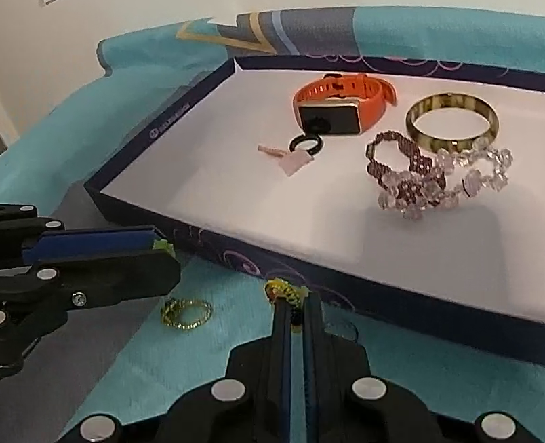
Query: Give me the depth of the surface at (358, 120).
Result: Around 262 millimeters
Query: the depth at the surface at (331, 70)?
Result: Around 315 millimeters
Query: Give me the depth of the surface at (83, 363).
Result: Around 204 millimeters
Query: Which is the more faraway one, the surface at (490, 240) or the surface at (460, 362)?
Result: The surface at (490, 240)
